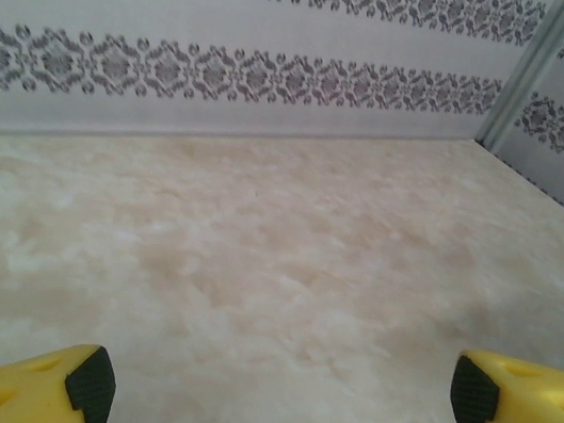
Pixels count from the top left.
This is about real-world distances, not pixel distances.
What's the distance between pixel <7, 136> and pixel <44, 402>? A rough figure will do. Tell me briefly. Pixel <7, 136> and pixel <44, 402> are 0.47 meters apart.
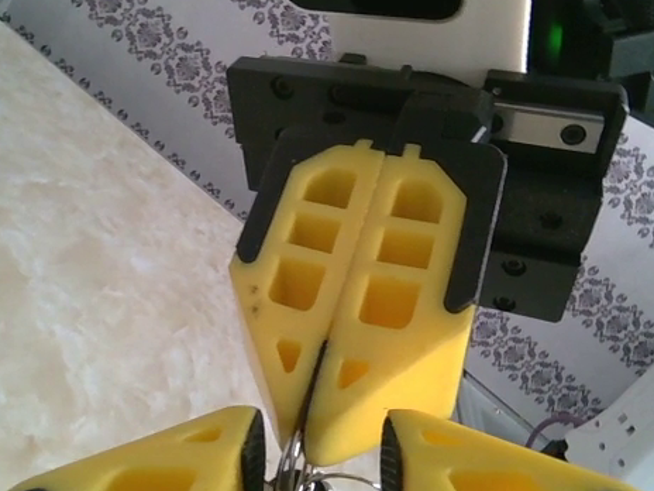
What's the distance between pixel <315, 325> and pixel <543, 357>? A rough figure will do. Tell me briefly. Pixel <315, 325> and pixel <543, 357> are 0.78 meters apart.
